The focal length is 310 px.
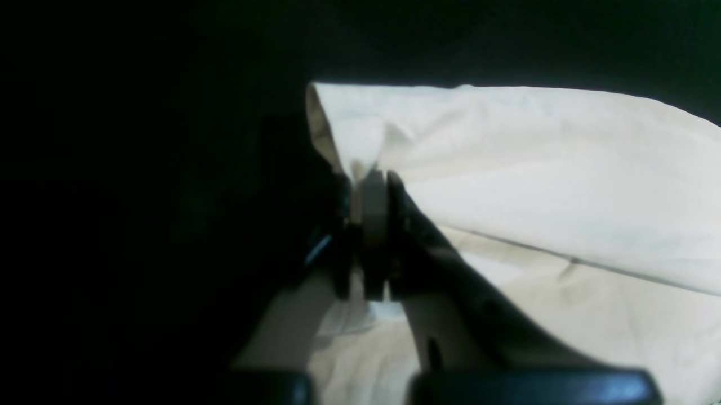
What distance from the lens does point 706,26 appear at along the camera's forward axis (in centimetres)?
18.9

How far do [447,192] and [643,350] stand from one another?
0.16 m

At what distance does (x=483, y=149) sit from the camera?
15.2 centimetres

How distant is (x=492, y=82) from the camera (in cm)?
16.0

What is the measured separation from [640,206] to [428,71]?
145 mm

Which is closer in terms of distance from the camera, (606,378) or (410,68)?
(606,378)

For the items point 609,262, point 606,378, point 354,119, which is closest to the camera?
point 606,378

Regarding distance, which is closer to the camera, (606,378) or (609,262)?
(606,378)

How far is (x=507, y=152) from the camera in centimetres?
15.6

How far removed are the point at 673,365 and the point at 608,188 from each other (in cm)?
12.1

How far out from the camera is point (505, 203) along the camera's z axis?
0.16 meters

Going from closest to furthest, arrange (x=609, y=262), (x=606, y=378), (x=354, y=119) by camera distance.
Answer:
(x=606, y=378) → (x=354, y=119) → (x=609, y=262)

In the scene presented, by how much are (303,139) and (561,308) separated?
6.50 inches

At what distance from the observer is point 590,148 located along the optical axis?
16.7 cm

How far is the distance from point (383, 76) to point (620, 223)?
15.5 cm

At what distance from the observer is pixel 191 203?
135 mm

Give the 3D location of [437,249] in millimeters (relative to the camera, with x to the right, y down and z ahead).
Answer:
(18, 11, 76)

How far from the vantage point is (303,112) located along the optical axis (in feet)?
0.46

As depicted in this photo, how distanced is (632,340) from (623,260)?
49mm

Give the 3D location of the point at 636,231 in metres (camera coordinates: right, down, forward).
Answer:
(0.154, 0.015, 0.173)

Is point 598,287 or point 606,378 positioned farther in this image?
point 598,287

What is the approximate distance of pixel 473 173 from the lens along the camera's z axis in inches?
6.03

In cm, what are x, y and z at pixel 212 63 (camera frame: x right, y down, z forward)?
(-6.7, -6.2, 13.3)
